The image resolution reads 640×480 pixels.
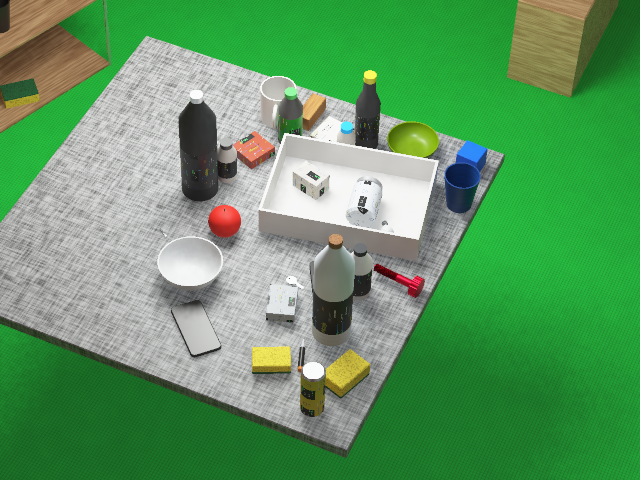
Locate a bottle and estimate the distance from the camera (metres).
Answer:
[290,114], 4.137 metres

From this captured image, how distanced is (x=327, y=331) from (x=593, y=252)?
136.8 cm

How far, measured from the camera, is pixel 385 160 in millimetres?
4134

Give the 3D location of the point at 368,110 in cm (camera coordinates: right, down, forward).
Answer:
(11.7, -31.1, 411.6)

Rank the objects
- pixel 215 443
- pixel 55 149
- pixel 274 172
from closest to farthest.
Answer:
1. pixel 274 172
2. pixel 215 443
3. pixel 55 149

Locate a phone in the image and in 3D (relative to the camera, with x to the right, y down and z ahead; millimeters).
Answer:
[196,328], at (-276, 198, 3831)

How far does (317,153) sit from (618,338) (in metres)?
1.090

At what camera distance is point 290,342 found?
3822 millimetres

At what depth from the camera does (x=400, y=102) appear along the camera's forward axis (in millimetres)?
5289

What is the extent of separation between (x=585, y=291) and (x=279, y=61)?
4.169 feet

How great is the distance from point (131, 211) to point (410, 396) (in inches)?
38.09

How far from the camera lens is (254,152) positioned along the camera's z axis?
417.1cm

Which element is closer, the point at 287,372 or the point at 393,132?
the point at 287,372

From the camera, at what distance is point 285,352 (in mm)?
3768

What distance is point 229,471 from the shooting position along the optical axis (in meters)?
4.378

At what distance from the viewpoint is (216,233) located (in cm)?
399.1

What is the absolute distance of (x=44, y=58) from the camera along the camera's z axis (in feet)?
17.622

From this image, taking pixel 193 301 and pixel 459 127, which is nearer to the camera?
pixel 193 301

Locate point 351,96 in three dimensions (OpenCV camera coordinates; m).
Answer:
(0.098, -0.444, 5.302)
